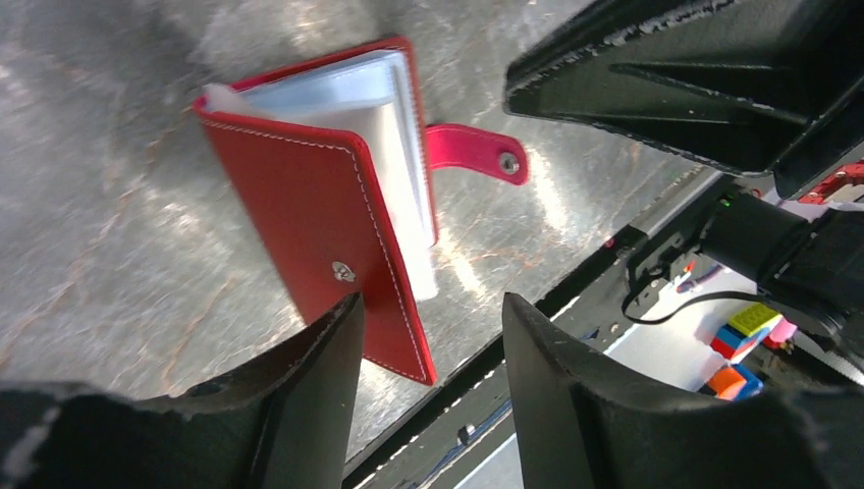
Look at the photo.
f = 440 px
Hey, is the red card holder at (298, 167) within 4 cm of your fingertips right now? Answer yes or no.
no
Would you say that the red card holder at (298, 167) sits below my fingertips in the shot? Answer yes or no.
no
